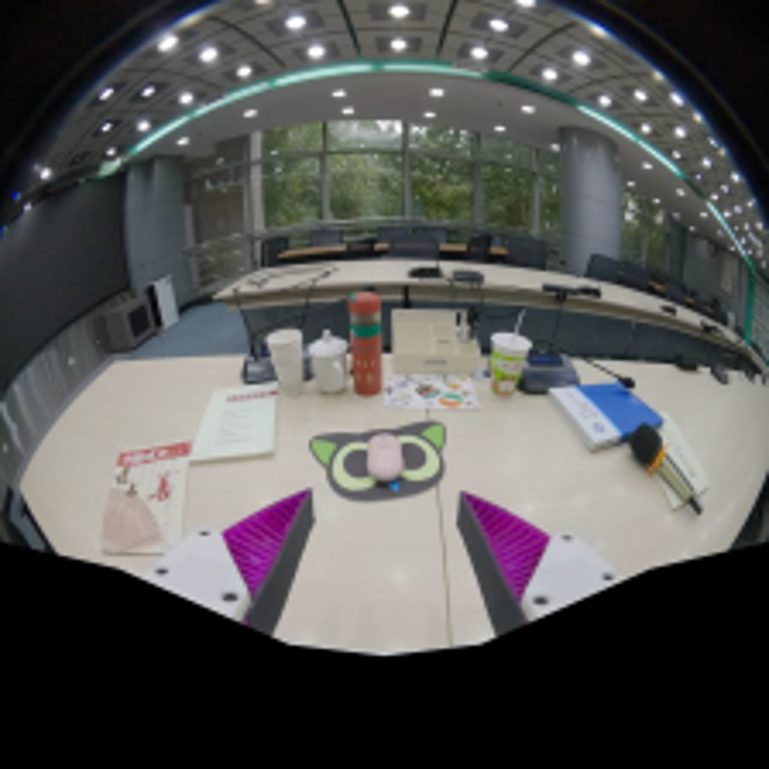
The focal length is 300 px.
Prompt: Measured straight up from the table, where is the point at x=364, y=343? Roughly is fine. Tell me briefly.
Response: The point at x=364, y=343 is 5 in above the table.

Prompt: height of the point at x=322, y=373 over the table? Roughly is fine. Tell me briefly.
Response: Measured up from the table, the point at x=322, y=373 is at 2 in.

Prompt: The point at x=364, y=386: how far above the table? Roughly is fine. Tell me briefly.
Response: Measured up from the table, the point at x=364, y=386 is at 1 in.

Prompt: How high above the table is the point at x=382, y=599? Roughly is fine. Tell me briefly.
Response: The point at x=382, y=599 is 0 in above the table.

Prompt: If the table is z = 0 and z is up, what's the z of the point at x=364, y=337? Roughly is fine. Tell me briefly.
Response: Relative to the table, the height of the point at x=364, y=337 is 5 in.

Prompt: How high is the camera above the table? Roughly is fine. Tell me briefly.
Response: The lens's height over the table is 15 in.

